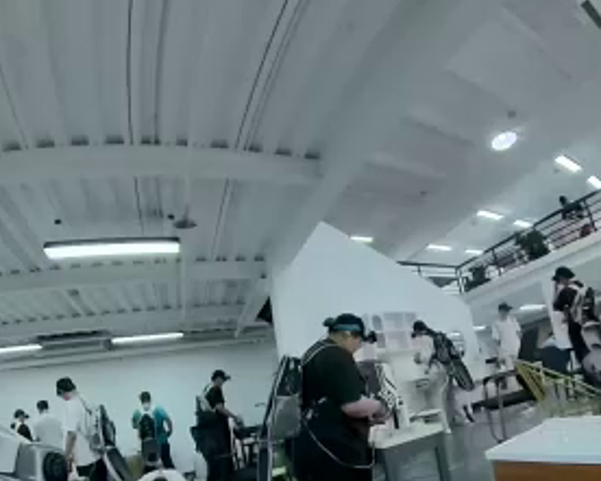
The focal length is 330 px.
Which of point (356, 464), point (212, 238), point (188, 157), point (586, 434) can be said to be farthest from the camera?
point (212, 238)

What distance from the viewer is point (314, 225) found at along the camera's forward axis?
3.239 meters

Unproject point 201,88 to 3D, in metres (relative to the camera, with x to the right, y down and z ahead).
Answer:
(-0.605, -0.931, 2.059)

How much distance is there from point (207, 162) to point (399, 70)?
139.2 cm

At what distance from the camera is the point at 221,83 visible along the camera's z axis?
6.733 feet

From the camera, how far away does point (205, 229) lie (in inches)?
138.32

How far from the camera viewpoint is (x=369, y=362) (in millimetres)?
3213

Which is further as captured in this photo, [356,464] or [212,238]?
[212,238]

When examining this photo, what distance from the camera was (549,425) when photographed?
2.672 feet

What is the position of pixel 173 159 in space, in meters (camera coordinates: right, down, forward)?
(-0.881, -0.579, 2.387)

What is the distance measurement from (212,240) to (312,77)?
7.118 ft

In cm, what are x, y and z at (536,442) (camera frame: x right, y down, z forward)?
(70.8, 57.6, 69.1)

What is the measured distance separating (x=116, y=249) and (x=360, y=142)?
7.102 feet

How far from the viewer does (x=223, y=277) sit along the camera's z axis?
4204mm

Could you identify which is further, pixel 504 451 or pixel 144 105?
pixel 144 105

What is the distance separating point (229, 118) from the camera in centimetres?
230.2

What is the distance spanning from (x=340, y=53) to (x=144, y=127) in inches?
51.08

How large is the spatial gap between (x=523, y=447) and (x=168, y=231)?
3421mm

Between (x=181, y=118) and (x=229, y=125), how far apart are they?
0.313 metres

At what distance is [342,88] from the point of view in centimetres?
215.7

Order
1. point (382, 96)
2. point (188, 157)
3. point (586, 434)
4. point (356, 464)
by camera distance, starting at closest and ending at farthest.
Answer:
point (586, 434) → point (356, 464) → point (382, 96) → point (188, 157)

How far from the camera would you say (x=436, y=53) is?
1.625 m

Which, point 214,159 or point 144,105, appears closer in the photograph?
point 144,105
